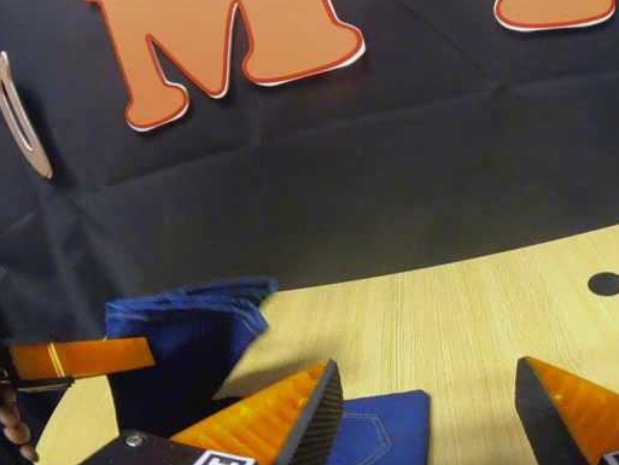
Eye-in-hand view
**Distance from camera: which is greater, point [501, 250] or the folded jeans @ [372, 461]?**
Point [501, 250].

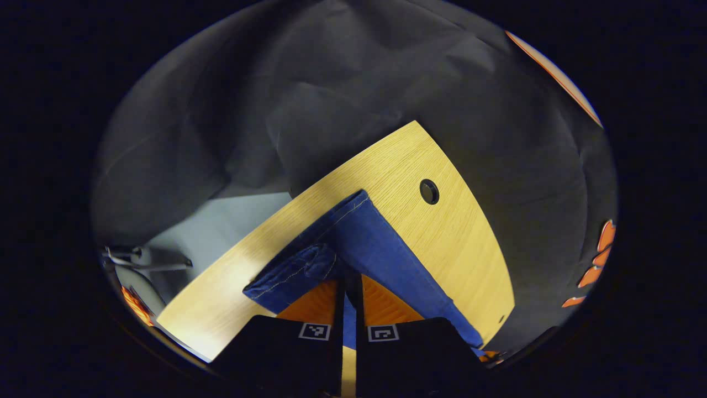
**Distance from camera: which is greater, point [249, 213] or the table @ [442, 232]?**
Point [249, 213].

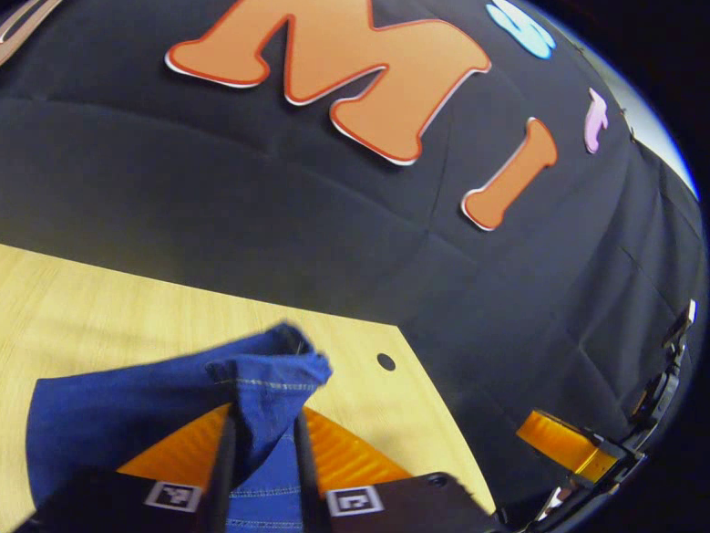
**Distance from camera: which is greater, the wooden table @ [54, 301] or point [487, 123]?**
Point [487, 123].

